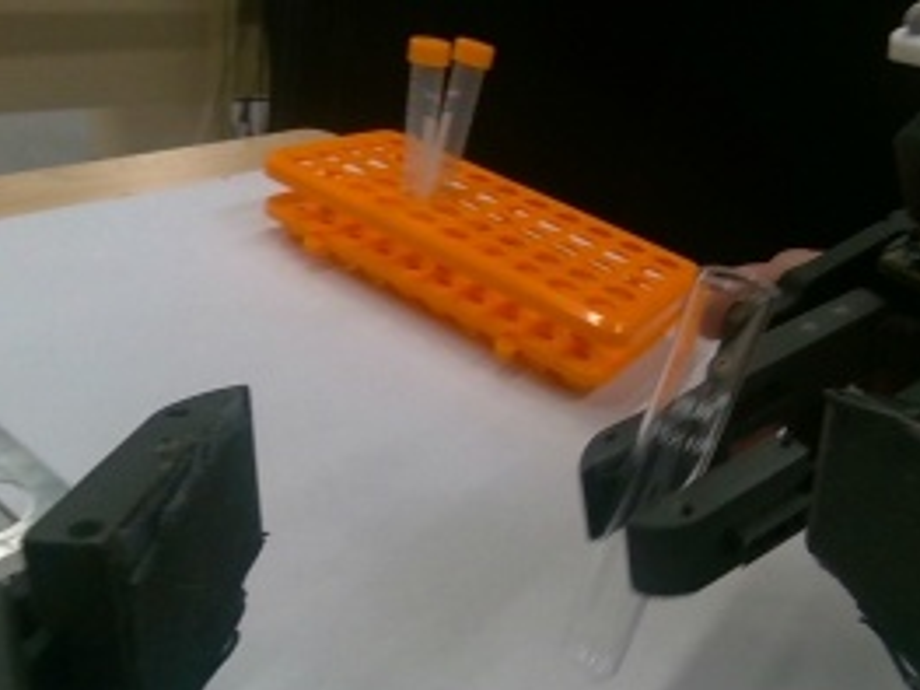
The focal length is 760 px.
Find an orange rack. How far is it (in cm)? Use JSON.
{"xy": [522, 271], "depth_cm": 38.6}
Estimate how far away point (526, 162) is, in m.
1.311
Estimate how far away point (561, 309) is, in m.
0.368
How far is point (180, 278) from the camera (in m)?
0.406
